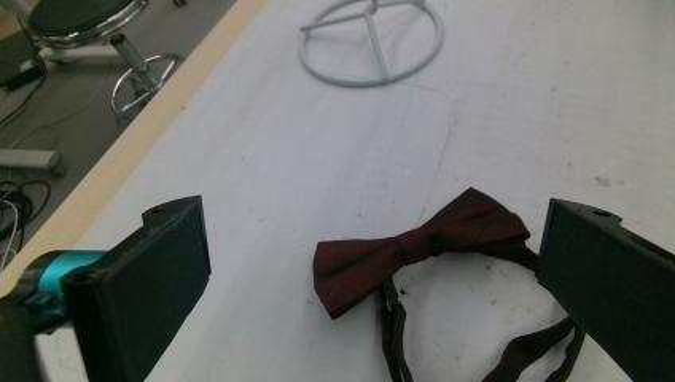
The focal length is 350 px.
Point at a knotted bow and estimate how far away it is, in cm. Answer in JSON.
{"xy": [475, 226], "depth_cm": 18.9}
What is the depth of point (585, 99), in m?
0.252
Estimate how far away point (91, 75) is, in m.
1.545
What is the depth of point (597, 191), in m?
0.215
